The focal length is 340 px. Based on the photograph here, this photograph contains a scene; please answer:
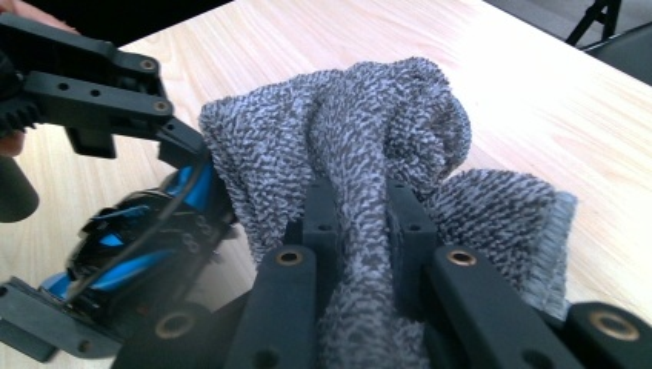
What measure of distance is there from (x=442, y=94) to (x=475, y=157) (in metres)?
0.190

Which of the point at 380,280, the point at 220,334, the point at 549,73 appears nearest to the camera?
the point at 220,334

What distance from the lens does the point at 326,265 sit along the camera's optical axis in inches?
2.97

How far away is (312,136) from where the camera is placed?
0.336 ft

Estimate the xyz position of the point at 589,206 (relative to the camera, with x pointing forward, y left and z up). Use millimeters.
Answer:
(240, -191, -16)

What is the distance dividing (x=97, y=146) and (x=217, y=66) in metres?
0.244

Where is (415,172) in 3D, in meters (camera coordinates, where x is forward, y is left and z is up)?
(0.099, -0.027, 0.003)

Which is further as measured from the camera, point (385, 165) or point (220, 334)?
point (385, 165)

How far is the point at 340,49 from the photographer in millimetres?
364

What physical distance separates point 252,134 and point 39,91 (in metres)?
0.086

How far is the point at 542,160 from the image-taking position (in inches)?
10.40

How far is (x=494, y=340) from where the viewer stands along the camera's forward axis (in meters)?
0.047

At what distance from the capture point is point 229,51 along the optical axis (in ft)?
1.260

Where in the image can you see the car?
(146, 239)

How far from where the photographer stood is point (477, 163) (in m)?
0.268

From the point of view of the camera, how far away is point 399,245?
7.7 cm

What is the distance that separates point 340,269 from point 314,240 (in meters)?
0.012
